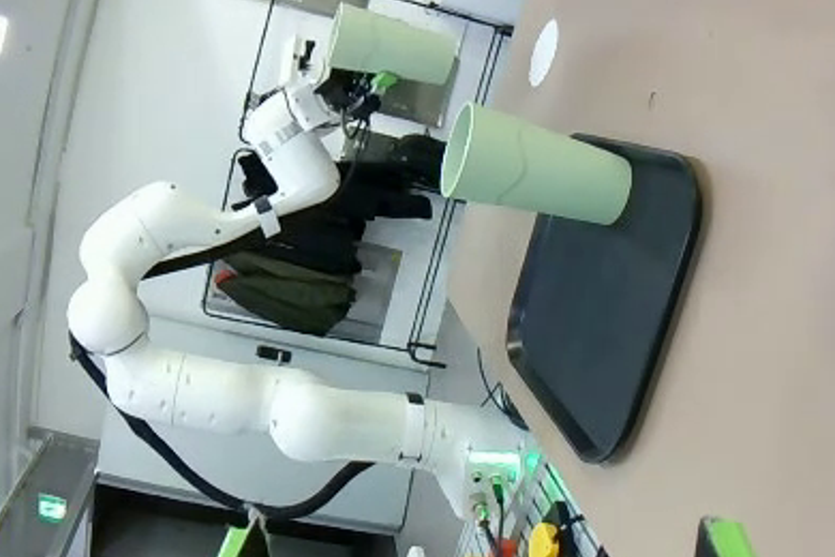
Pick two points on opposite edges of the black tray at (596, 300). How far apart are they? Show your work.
Actual span: about 26.5 cm
Edges: (554, 420), (645, 148)
Span in pixels = sqrt((645 - 554)^2 + (420 - 148)^2) = 287 px
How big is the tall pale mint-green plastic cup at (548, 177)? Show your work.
Actual span: about 16.9 cm
Edges: (449, 146), (626, 202)
Span in pixels = sqrt((626 - 449)^2 + (202 - 146)^2) = 186 px
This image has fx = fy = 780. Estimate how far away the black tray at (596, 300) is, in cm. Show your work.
Depth = focal length * actual span / span in pixels = 780 * 26.5 / 287 = 72.0 cm
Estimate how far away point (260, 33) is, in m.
4.086
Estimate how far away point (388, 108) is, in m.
4.297
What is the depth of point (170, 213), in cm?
109.8
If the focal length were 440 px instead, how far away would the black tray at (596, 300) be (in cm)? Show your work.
Depth = focal length * actual span / span in pixels = 440 * 26.5 / 287 = 40.6 cm
